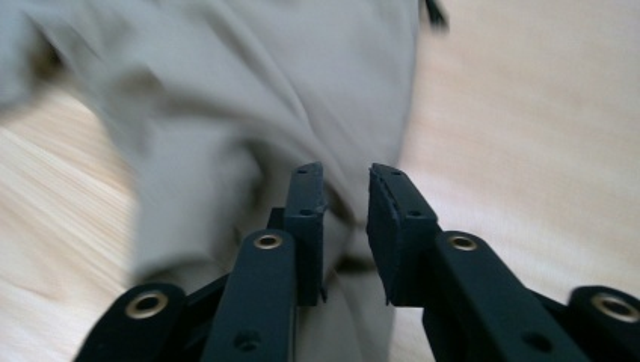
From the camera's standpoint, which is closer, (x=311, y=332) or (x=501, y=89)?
(x=311, y=332)

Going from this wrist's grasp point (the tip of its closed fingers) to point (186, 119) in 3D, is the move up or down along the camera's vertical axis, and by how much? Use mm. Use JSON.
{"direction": "up", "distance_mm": 39}

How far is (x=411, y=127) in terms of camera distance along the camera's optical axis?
19.3 cm

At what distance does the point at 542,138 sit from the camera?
194 mm

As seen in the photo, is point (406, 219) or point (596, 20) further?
point (596, 20)

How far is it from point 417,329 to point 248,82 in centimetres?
15.2

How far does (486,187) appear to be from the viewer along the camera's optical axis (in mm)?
175

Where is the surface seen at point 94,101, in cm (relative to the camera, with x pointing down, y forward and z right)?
(-4.5, 18.6, -12.8)

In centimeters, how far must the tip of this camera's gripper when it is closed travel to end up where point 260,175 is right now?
7.0

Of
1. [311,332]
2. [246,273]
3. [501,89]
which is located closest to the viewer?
[246,273]

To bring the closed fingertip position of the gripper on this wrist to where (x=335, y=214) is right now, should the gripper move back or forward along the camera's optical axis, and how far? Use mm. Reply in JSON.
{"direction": "forward", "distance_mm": 45}

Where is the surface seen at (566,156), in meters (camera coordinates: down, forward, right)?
(-0.014, 0.188, 0.143)

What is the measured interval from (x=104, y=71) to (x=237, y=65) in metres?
0.076

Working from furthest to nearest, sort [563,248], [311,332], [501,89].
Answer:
[501,89], [563,248], [311,332]

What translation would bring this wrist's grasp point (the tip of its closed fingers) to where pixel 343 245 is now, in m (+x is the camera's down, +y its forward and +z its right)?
(0.022, 0.035, 0.002)

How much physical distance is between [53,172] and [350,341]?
0.167 metres

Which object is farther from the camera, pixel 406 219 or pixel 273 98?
pixel 273 98

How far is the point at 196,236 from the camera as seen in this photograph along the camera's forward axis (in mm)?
140

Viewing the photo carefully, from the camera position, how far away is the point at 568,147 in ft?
0.628

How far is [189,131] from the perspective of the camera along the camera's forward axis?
0.563 feet

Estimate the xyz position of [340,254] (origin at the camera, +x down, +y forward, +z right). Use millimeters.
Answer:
(32, 144, 9)

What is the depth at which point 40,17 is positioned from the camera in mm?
196

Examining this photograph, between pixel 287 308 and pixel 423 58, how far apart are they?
0.695 ft

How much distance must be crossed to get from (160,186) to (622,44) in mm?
326

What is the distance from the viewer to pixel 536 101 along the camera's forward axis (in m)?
0.208

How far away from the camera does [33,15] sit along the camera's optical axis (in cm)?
19.5

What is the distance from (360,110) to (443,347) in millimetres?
143
